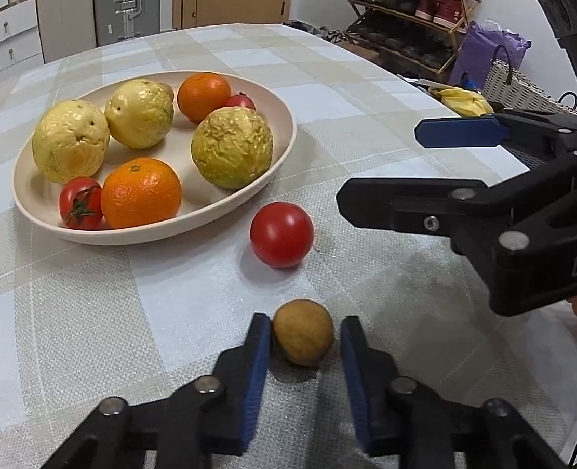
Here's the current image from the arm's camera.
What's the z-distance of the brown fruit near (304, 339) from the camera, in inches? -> about 4.6 inches
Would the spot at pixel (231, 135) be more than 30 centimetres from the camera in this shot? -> no
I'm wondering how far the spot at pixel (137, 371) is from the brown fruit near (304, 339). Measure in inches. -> about 3.1 inches
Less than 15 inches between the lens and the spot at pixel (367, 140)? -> yes
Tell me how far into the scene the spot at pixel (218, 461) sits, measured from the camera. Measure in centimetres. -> about 10.4 centimetres
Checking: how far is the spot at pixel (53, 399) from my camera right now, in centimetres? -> about 10.6 centimetres
